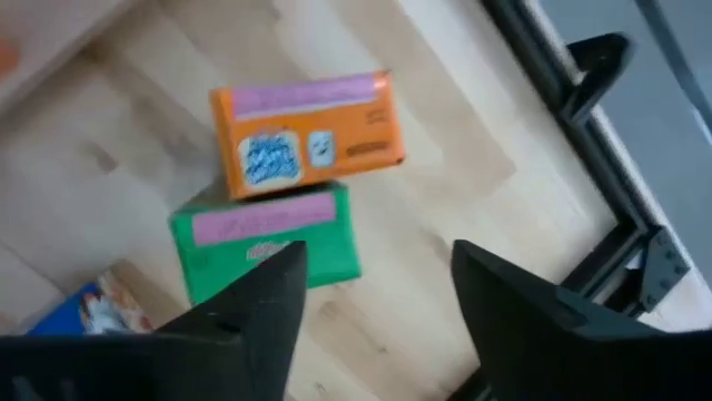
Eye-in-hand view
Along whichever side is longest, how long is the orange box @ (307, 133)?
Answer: 2.7 inches
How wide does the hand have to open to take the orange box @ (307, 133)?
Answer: 1.5 inches
